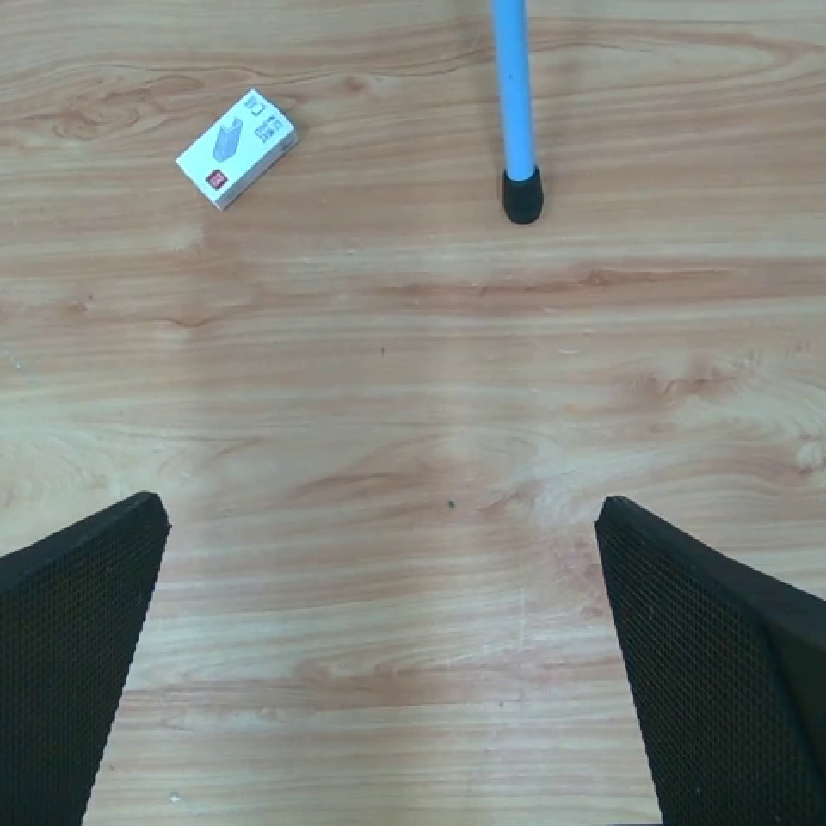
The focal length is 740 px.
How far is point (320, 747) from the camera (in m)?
0.351
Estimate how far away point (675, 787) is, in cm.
10.5
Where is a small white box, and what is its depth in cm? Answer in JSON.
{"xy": [250, 138], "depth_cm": 36.4}
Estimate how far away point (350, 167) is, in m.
0.379
